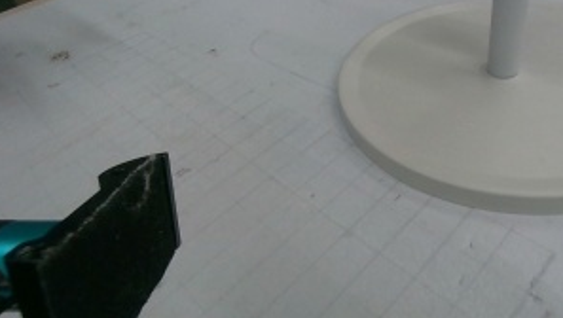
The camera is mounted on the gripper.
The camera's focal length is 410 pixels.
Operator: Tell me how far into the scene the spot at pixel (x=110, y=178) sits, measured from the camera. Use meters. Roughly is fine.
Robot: about 0.08 m
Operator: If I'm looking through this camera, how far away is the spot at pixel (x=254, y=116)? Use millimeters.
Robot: about 279 mm
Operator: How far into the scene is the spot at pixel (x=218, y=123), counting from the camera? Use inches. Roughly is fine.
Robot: about 11 in
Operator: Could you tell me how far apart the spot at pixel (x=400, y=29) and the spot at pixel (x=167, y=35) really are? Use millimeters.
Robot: about 221 mm
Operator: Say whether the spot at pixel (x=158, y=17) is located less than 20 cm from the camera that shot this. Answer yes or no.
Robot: no
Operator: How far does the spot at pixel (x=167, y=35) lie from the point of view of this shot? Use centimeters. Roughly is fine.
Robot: about 40 cm
